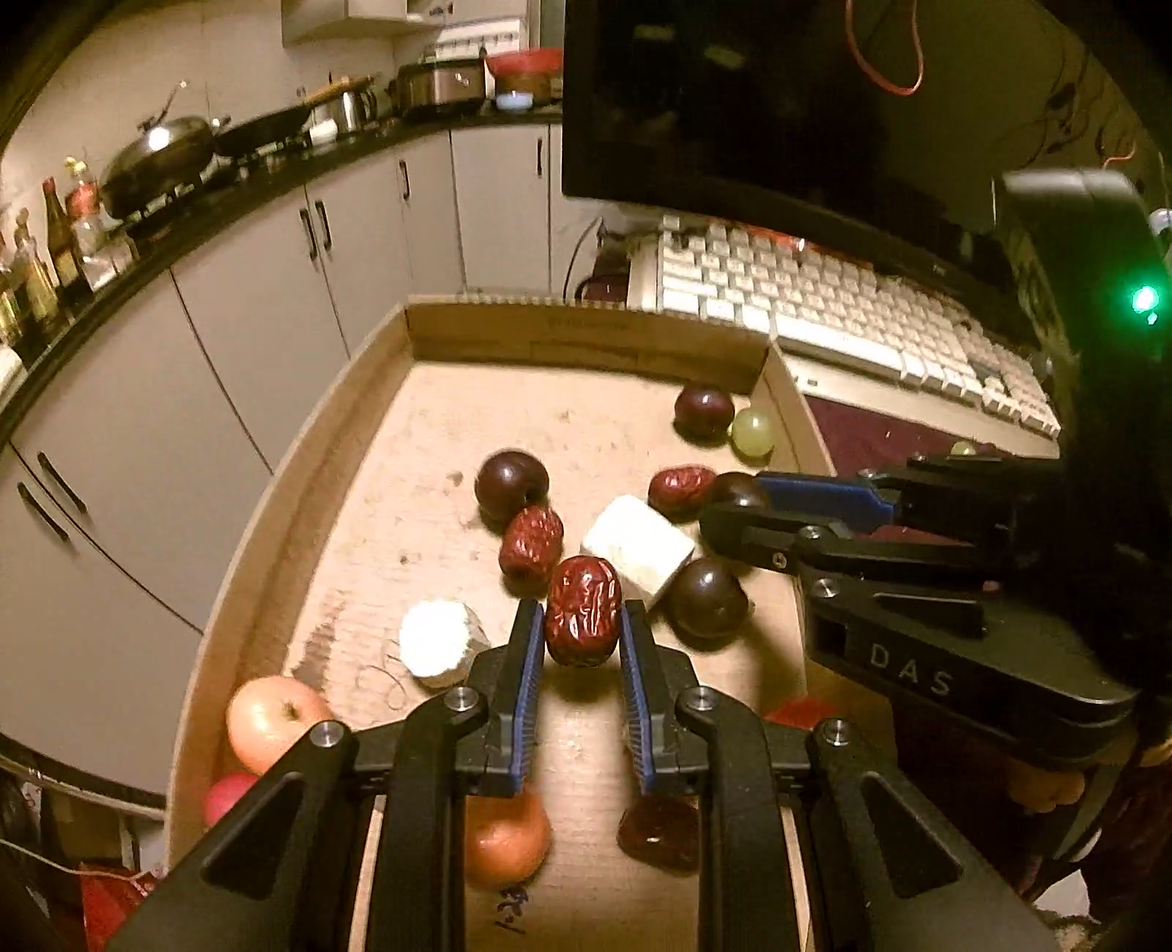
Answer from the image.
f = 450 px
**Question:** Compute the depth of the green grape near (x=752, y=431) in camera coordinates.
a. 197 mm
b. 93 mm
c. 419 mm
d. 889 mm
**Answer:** a

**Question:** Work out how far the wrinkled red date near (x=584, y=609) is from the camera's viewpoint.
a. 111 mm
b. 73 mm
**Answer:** a

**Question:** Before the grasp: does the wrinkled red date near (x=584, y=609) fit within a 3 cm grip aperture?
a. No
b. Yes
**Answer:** b

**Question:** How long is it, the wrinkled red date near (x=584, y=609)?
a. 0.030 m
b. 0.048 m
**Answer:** a

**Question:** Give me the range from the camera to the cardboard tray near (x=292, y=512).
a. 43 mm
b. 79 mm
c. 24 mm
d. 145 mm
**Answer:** d

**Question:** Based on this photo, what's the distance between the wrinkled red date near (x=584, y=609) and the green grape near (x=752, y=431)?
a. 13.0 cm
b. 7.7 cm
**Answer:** a

